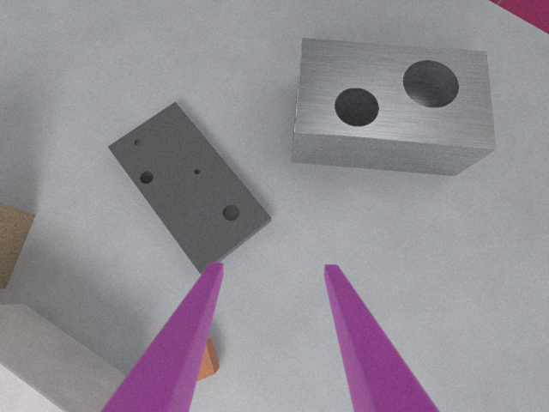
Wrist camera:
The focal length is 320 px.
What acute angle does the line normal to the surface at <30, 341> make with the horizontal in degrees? About 0°
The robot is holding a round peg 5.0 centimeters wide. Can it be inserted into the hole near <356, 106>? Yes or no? No
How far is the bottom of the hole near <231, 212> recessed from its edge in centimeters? About 0.7 centimeters
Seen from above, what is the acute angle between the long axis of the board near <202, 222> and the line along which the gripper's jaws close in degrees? About 50°
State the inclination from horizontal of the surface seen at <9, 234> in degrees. About 90°
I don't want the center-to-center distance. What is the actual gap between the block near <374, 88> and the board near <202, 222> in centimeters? About 4.4 centimeters
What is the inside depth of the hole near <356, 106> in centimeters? About 3.5 centimeters
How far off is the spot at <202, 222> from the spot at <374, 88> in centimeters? About 15.6 centimeters
